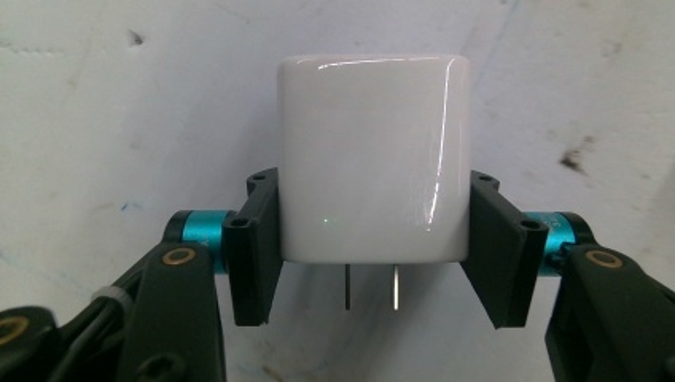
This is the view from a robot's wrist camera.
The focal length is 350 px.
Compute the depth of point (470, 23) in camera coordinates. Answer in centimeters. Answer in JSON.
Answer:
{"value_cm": 12}
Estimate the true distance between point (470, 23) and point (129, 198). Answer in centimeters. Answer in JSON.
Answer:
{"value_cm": 13}
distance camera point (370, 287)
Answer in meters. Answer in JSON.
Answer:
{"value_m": 0.12}
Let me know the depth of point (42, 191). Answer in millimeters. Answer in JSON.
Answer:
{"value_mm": 123}
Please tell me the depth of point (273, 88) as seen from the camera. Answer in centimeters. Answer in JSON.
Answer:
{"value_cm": 12}
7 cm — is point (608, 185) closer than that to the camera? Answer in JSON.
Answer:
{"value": false}
